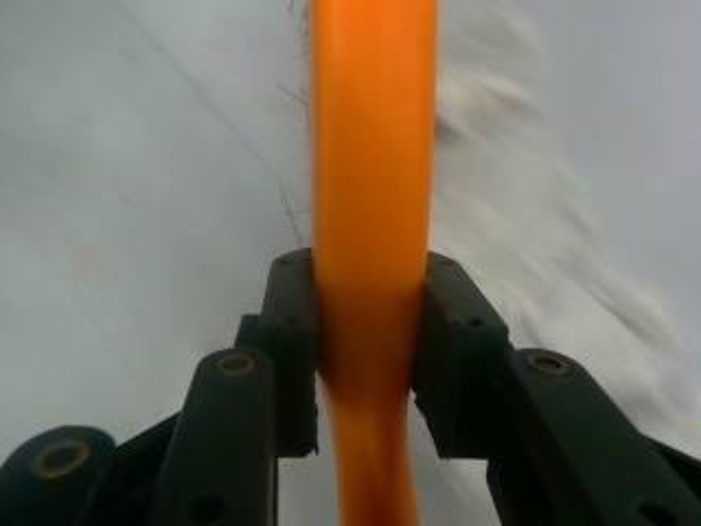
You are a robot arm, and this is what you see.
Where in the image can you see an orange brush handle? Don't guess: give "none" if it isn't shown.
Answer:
<371, 198>
